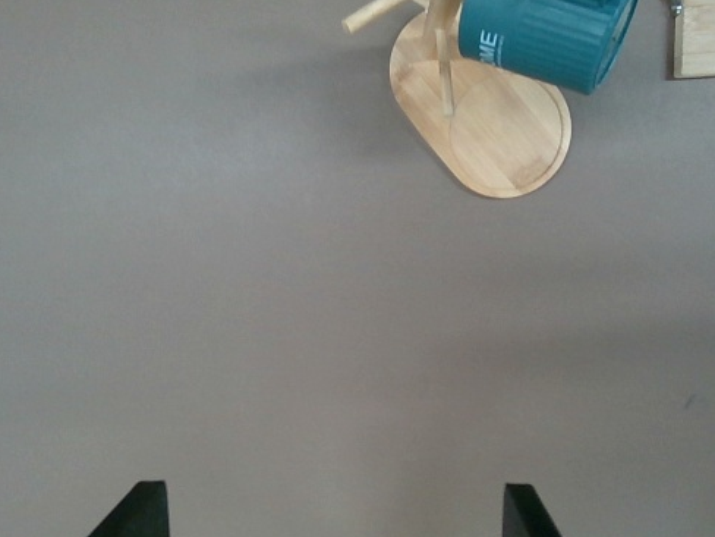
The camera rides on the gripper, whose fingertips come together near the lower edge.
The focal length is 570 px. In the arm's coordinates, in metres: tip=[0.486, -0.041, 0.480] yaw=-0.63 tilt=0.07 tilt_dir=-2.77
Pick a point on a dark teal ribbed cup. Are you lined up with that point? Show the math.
Dark teal ribbed cup: pixel (550, 9)
Where the gripper would land: (377, 295)
Gap right in the image ≈ 0.119 m
Gap up in the image ≈ 0.213 m
Image right, in the arm's axes = (cos(yaw), sin(yaw)) = (cos(-0.63), sin(-0.63)) = (0.808, -0.589)
Image up, in the arm's axes = (-sin(yaw), cos(yaw)) = (0.589, 0.808)
Move = gap right × image right + gap up × image up = 0.119 × (0.808, -0.589) + 0.213 × (0.589, 0.808) = (0.222, 0.102) m
Target = tip + move = (0.486, -0.041) + (0.222, 0.102) = (0.708, 0.061) m
Length of the move = √(0.222² + 0.102²) = 0.244 m
Lined up (within 0.02 m)? 0.244 ≥ 0.02, so no
